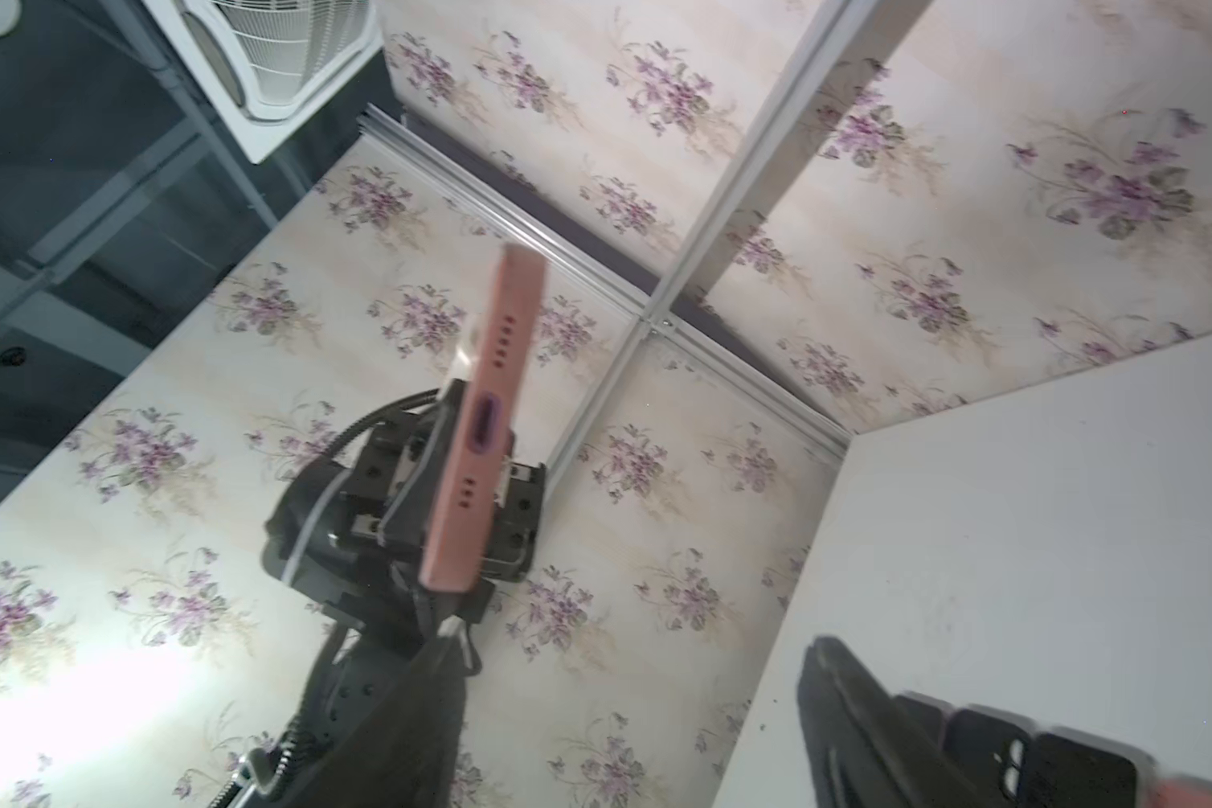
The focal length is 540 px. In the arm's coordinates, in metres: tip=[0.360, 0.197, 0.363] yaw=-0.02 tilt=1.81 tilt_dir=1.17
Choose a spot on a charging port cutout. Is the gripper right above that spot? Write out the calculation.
Charging port cutout: at (487, 421)
Going straight down, the gripper lands: below the image
Offset right in the image: about 0.016 m
Offset up in the image: about 0.018 m
Image right, in the arm's axes = (cos(yaw), sin(yaw)) = (cos(-0.02), sin(-0.02)) = (1.000, -0.020)
Image up, in the arm's axes = (-sin(yaw), cos(yaw)) = (0.020, 1.000)
Move = offset right * image right + offset up * image up = 0.016 * (1.000, -0.020) + 0.018 * (0.020, 1.000) = (0.016, 0.018) m
Target = tip + move = (0.360, 0.197) + (0.016, 0.018) = (0.376, 0.215) m
Distance to move = sqrt(0.016^2 + 0.018^2) = 0.024 m
Lined up (within 0.02 m)? 0.024 >= 0.02, so no
